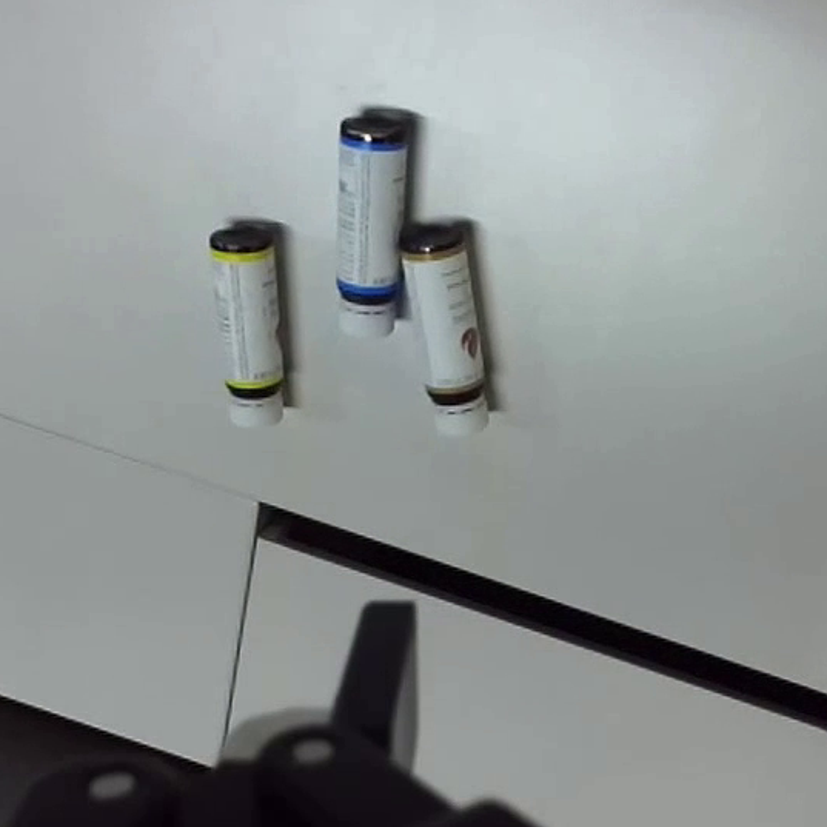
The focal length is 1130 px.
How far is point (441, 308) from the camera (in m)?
0.418
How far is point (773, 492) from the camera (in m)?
0.451
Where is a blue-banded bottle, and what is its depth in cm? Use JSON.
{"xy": [368, 214], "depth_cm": 40.5}
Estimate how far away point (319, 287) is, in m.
0.447
